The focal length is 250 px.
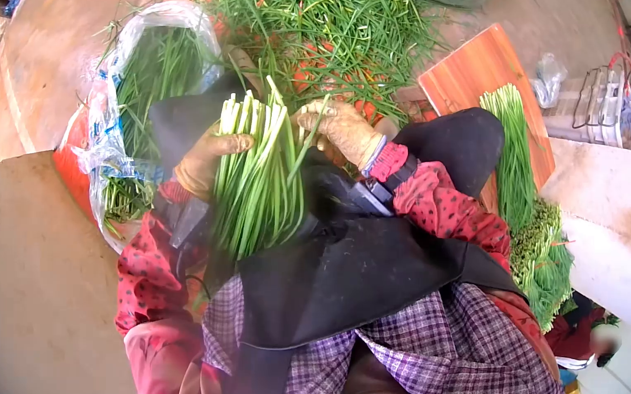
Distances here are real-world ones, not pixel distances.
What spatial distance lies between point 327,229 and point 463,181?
0.823ft

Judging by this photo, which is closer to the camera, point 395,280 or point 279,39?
point 395,280

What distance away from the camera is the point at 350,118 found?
1.033 ft

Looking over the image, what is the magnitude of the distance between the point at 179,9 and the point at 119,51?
0.168 m

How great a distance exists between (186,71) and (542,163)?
108.9 centimetres

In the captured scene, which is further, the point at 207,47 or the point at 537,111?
the point at 537,111

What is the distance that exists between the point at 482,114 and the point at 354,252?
13.59 inches

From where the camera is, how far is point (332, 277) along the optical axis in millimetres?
234

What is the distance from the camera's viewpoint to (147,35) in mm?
424

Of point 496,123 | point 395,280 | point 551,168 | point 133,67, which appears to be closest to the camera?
point 395,280

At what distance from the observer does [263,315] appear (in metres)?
0.216

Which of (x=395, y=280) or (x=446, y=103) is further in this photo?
(x=446, y=103)

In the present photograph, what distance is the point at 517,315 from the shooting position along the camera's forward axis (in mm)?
174

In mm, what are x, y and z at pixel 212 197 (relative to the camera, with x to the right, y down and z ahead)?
(-140, 2, 325)

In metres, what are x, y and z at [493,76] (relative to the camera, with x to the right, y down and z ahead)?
(0.476, -0.320, 0.496)

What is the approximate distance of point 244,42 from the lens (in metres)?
0.651

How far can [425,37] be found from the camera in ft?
2.356

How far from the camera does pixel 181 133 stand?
1.169ft

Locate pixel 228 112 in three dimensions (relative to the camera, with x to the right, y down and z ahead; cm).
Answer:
(-11.0, -10.5, 29.3)

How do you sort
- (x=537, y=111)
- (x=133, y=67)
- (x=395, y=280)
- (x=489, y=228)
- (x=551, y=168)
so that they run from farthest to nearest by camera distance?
(x=551, y=168) > (x=537, y=111) > (x=133, y=67) > (x=489, y=228) > (x=395, y=280)

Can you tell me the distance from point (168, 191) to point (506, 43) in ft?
2.939

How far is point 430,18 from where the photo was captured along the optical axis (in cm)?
71.2

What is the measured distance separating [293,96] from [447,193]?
1.865 ft
